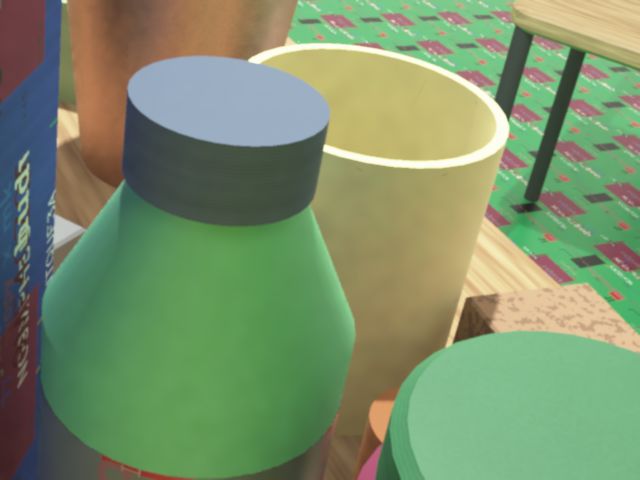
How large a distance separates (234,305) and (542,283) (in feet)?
0.775

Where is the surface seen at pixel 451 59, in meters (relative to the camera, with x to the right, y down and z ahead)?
(0.314, -0.431, 2.452)

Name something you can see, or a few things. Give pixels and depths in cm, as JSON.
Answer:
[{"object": "bottle", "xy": [200, 292], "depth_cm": 14.9}]

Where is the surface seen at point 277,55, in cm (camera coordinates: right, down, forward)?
(-1.2, -5.1, 28.3)

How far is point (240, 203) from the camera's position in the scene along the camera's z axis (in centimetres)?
14.5

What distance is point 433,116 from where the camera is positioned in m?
0.298

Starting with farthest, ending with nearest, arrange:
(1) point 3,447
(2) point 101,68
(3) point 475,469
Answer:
(2) point 101,68, (1) point 3,447, (3) point 475,469

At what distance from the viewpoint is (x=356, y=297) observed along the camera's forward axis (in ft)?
0.845

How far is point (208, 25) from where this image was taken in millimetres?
330

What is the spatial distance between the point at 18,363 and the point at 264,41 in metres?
0.182

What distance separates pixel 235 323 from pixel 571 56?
5.570 ft

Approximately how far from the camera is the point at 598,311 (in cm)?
28.2

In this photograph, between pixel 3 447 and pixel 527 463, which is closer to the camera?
pixel 527 463

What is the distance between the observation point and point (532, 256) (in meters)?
1.737

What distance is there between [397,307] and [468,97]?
0.065 meters

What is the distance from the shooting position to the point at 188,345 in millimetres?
149

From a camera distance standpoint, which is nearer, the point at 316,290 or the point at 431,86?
the point at 316,290

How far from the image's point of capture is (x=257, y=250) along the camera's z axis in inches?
5.92
